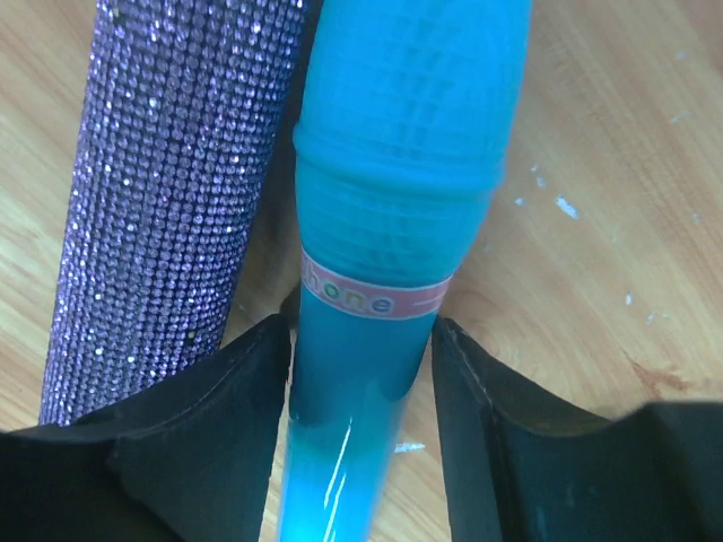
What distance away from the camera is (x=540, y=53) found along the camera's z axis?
0.117 m

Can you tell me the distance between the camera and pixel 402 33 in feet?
0.281

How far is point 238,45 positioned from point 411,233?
1.95 inches

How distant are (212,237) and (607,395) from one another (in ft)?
0.455

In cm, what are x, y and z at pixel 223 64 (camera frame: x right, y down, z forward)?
(-2.6, -3.8, 9.1)

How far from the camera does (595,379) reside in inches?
6.30

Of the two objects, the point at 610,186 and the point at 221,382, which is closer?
the point at 221,382

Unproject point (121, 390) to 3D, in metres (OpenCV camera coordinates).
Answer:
(-0.058, 0.029, 0.118)

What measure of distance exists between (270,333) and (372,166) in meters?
0.054

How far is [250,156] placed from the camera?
10.3 centimetres

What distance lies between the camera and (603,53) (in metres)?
0.116

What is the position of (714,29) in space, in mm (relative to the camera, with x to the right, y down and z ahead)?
(85, -58, 113)

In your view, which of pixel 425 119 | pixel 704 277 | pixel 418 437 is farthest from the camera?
pixel 418 437

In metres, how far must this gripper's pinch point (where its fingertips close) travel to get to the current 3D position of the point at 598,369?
0.082

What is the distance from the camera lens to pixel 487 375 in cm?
9.4

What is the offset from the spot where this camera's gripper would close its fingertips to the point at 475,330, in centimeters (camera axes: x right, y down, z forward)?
(3.7, 0.2, 0.3)

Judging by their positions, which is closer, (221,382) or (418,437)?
(221,382)

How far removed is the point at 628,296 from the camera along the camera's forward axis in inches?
5.73

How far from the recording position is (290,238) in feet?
0.462

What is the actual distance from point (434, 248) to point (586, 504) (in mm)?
69

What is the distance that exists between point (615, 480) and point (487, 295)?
4.36 inches

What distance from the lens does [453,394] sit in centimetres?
9.9

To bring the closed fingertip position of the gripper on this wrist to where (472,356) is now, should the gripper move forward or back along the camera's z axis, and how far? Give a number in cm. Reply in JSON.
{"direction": "back", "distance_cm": 4.5}

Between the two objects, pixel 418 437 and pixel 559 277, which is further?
pixel 418 437

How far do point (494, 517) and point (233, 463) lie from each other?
51mm

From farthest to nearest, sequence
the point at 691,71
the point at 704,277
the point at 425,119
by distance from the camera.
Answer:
the point at 704,277
the point at 691,71
the point at 425,119

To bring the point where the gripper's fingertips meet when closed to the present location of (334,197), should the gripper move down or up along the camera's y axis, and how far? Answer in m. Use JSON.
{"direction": "up", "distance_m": 0.033}
